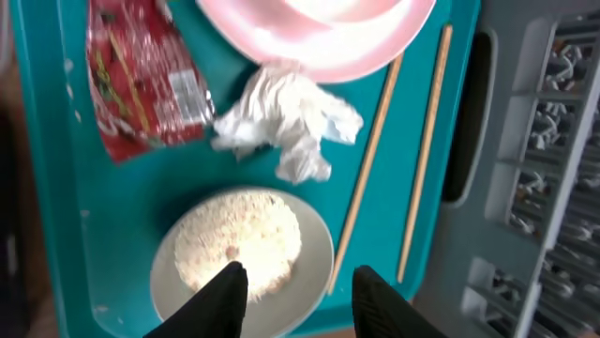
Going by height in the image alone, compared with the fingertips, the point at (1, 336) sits lower.
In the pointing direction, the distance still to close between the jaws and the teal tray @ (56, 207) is 8.4 centimeters.
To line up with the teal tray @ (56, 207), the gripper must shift left.
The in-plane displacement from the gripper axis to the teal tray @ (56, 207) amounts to 14.9 centimeters to the left and 2.9 centimeters down.
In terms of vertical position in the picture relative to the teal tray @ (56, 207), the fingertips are further down.
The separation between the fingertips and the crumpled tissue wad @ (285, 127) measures 9.3 centimeters.
